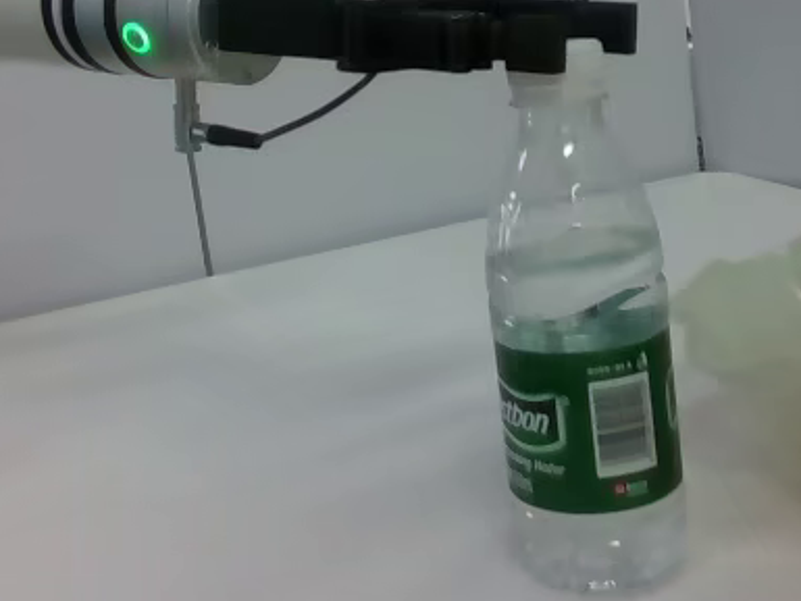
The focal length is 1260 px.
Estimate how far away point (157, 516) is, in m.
0.507
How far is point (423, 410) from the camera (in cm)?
58.7
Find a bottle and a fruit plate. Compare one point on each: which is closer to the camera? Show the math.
Bottle: at (579, 290), depth: about 39.3 cm
Fruit plate: at (764, 321), depth: about 54.9 cm
Compare the depths: 39.3 < 54.9
Closer to the camera: bottle
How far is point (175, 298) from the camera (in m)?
0.830
